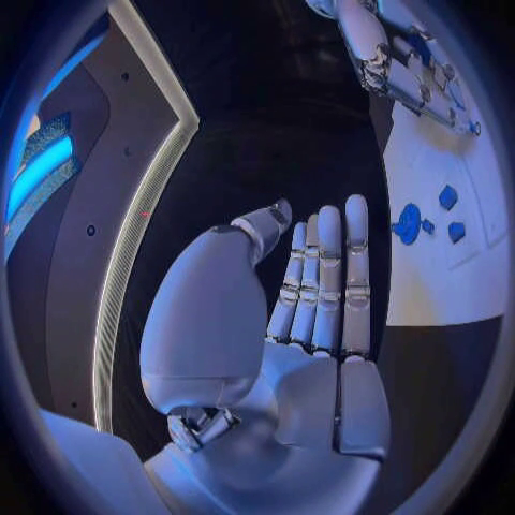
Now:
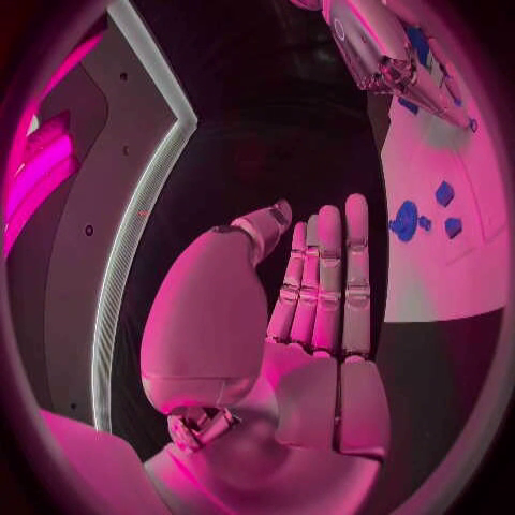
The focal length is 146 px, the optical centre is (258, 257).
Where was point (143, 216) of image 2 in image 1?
[144, 216]
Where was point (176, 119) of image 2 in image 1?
[178, 120]
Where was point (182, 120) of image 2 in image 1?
[184, 121]
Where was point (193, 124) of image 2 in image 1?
[195, 125]
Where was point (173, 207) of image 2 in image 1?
[174, 208]
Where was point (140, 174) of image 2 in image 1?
[141, 175]
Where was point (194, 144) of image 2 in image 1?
[195, 145]
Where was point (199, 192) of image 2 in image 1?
[200, 193]
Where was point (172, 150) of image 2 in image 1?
[173, 151]
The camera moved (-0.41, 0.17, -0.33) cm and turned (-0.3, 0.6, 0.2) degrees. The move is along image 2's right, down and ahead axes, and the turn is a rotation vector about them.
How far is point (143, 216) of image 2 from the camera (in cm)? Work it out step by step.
Match in image 1: (144, 216)
Lens distortion: too large to triangulate
Depth by eye ≈ 120.2 cm
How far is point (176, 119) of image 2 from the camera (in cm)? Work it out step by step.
Match in image 1: (178, 120)
Lens distortion: too large to triangulate
Depth by eye ≈ 133.9 cm
